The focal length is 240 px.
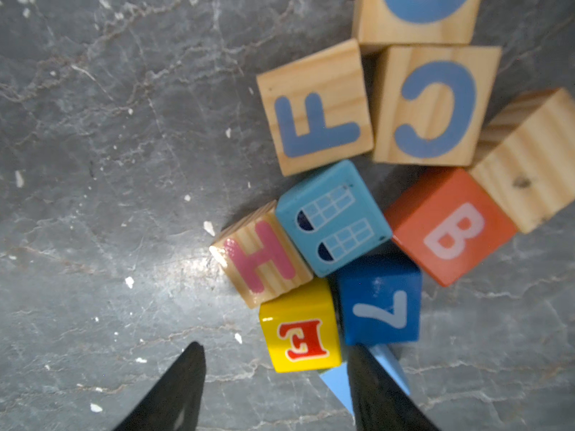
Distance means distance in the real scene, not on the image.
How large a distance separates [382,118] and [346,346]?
0.09 meters

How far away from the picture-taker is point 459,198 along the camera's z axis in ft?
0.26

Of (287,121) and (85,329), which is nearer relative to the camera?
(287,121)

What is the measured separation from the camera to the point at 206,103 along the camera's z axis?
0.09 meters

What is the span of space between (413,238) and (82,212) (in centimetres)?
13.6

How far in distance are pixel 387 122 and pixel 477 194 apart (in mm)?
36

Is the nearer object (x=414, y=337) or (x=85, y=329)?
(x=414, y=337)

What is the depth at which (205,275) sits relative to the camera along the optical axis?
0.11m

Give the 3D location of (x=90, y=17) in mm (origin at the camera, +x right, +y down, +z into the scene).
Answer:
(-68, -64, 81)

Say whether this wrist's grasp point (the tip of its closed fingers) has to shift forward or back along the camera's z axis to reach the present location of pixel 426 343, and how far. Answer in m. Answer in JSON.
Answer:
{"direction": "forward", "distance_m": 0.021}

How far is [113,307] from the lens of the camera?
0.12 meters

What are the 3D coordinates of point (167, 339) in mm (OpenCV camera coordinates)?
(-64, 61, 126)

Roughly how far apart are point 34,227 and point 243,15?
4.98 inches

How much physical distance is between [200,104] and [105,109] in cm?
3.8

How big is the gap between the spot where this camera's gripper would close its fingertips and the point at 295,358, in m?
0.008

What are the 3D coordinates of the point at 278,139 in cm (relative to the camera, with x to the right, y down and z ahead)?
(-0.3, -2.3, 7.7)

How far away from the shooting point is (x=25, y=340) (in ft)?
0.43

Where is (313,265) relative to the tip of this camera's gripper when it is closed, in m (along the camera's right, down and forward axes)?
(0.012, -0.034, -0.009)

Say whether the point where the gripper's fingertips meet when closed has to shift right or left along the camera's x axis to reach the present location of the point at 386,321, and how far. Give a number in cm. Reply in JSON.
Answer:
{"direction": "right", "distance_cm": 4.1}

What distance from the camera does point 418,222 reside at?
8.2cm

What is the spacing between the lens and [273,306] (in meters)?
0.10

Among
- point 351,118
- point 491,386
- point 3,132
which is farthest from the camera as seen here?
point 491,386

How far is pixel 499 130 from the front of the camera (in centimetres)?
7.8

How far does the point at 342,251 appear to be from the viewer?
0.08m

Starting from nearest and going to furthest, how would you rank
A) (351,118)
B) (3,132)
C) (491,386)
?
(351,118), (3,132), (491,386)

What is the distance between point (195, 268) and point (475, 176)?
11.2 cm
